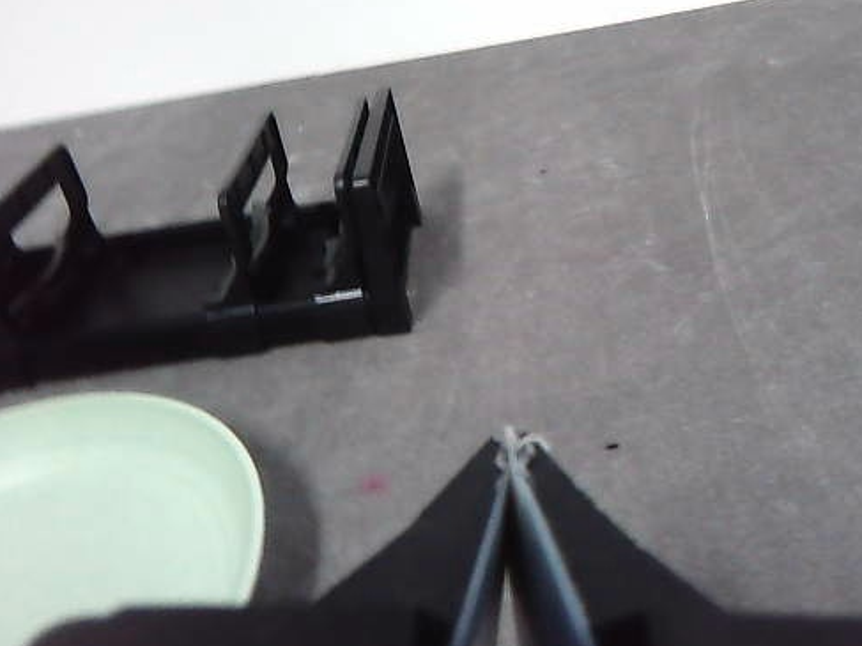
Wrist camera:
How far must I push the gripper forward so the fingertips line up with the green plate at x=92, y=503? Give it in m. Use a full sentence.
The forward offset of the green plate at x=92, y=503 from the gripper's fingertips along the tool axis is 0.143 m.

Does pointing the jaws straight at the green plate at x=92, y=503 require an upward or a downward shift in the gripper camera image? Use a full sentence.
To point straight at the green plate at x=92, y=503, the robot's hand shifts in its camera picture down.

how far is the green plate at x=92, y=503 off the gripper centerline, left or right? Give it in m. Use a full sentence.
Lining my fingers up with the green plate at x=92, y=503 takes a sideways move of 0.162 m to the left.

